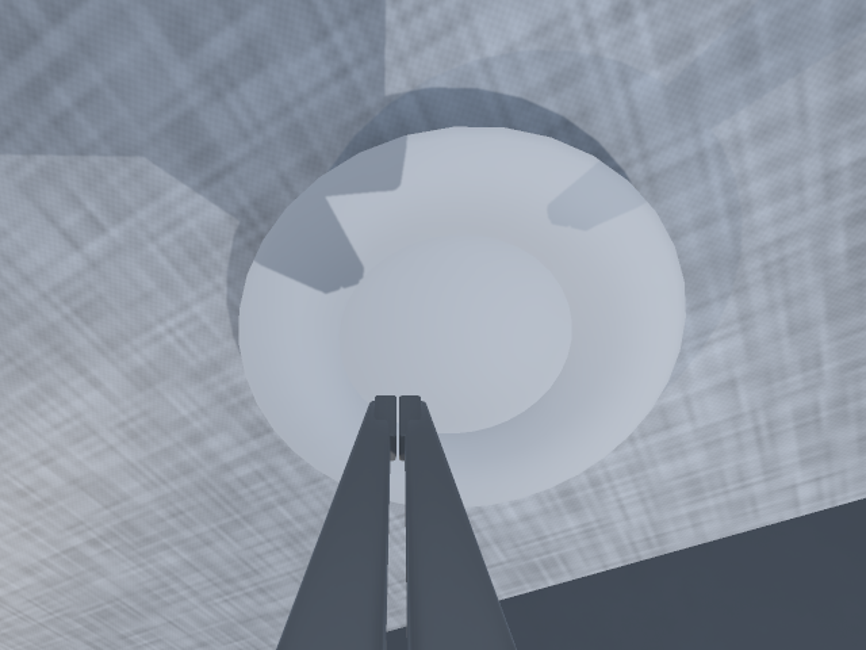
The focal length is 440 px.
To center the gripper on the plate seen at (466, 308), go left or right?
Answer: right
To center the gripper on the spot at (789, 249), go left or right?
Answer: right
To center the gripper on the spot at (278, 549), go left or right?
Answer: left
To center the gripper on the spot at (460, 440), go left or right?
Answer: right
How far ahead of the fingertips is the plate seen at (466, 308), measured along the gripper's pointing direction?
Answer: approx. 4.7 centimeters
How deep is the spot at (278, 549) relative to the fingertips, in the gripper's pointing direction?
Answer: approx. 6.1 centimeters
